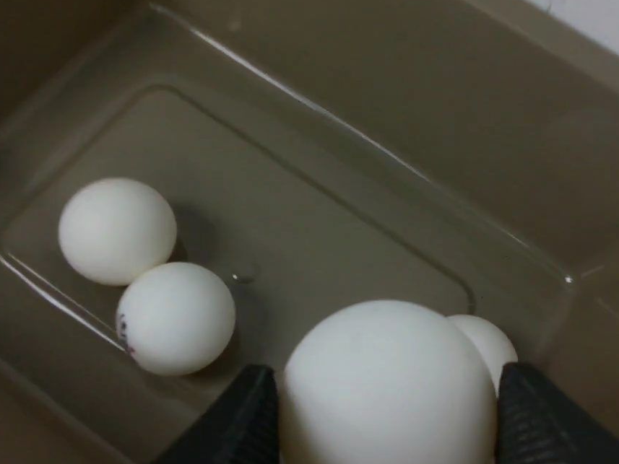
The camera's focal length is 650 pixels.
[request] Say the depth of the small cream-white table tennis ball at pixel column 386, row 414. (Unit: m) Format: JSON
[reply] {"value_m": 0.099}
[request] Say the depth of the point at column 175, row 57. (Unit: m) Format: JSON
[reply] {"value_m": 0.317}
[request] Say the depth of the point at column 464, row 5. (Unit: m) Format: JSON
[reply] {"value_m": 0.224}
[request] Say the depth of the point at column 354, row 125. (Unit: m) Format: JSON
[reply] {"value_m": 0.304}
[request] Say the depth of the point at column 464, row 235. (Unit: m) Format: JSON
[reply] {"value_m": 0.288}
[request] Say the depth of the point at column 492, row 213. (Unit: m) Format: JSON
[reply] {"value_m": 0.289}
